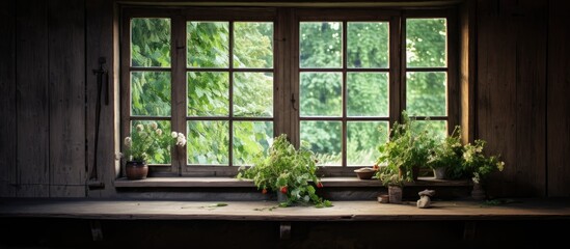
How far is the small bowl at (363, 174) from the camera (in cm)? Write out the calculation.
Edges: (354, 171), (376, 171)
Physical span ≈ 17.8 cm
Span in pixels = 376 - 354 = 22 px
Focal length ≈ 580 px
Distance from the camera = focal length * physical span / span in pixels = 580 * 17.8 / 22 = 469.3 cm
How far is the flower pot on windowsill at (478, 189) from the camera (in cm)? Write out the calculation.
Edges: (478, 181), (478, 200)
Physical span ≈ 14.3 cm
Span in pixels = 200 - 181 = 19 px
Distance from the camera = focal length * physical span / span in pixels = 580 * 14.3 / 19 = 436.5 cm
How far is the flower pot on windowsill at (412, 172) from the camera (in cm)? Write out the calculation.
Edges: (398, 172), (419, 172)
Physical span ≈ 16.8 cm
Span in pixels = 419 - 398 = 21 px
Distance from the camera = focal length * physical span / span in pixels = 580 * 16.8 / 21 = 464.0 cm
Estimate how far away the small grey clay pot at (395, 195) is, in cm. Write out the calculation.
Edges: (395, 185), (395, 203)
Physical span ≈ 14.1 cm
Span in pixels = 203 - 185 = 18 px
Distance from the camera = focal length * physical span / span in pixels = 580 * 14.1 / 18 = 454.3 cm
